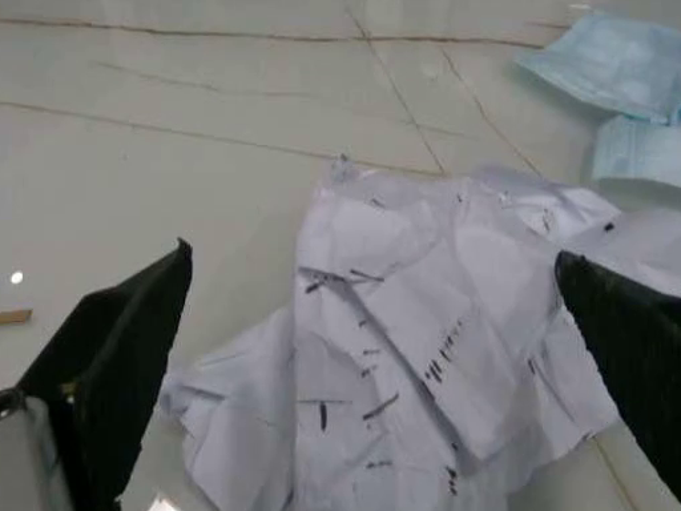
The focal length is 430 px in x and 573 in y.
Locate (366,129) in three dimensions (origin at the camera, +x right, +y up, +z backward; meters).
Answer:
(0.014, 0.050, -0.229)

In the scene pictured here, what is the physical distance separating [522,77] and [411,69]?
0.064 metres

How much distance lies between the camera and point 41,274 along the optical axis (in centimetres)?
17.7

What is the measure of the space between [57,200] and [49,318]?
63 millimetres

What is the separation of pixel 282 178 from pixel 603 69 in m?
0.194

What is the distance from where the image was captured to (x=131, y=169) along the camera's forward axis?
0.218 metres

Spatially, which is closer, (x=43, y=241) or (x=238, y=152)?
(x=43, y=241)

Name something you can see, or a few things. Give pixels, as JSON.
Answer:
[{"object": "crumpled white paper", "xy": [438, 373]}]

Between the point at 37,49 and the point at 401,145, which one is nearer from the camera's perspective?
the point at 401,145

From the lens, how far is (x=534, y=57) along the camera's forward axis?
0.864 ft

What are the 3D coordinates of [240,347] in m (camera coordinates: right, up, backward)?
(-0.036, -0.024, -0.152)

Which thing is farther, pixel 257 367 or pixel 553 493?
pixel 257 367

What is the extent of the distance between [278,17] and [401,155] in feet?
0.527

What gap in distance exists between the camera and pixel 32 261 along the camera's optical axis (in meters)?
0.182

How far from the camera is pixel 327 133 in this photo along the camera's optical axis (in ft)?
0.750

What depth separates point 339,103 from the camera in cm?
24.6

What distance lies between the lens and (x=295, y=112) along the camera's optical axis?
0.242m

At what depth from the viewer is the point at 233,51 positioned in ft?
0.953
